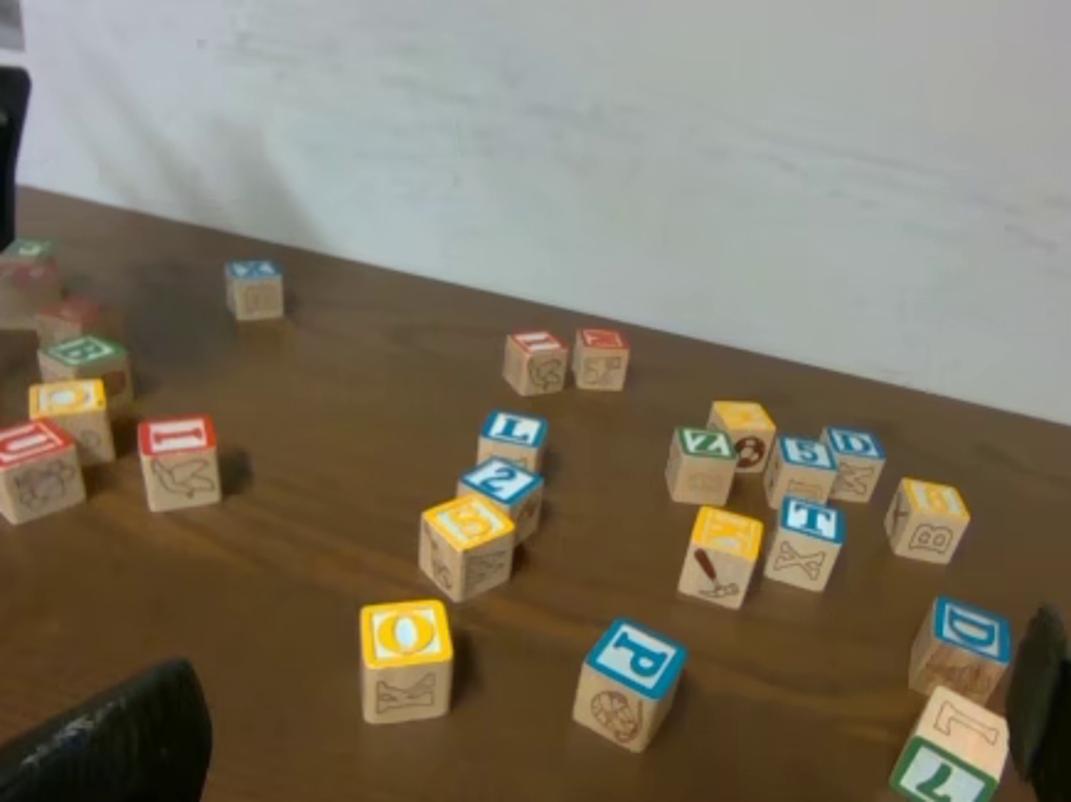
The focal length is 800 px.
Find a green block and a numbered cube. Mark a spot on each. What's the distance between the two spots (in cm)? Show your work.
Green block: pixel (936, 778), depth ≈ 28.4 cm
Numbered cube: pixel (629, 675), depth ≈ 27.8 cm
Offset in the image plane ≈ 11.7 cm
Depth offset = 28.4 − 27.8 = 0.6 cm
Straight-line distance = √(offset in the image plane² + depth offset²) = √(11.7² + 0.6²) = 11.7 cm
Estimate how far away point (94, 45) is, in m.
0.60
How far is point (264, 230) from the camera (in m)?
0.65
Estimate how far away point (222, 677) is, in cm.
28.7
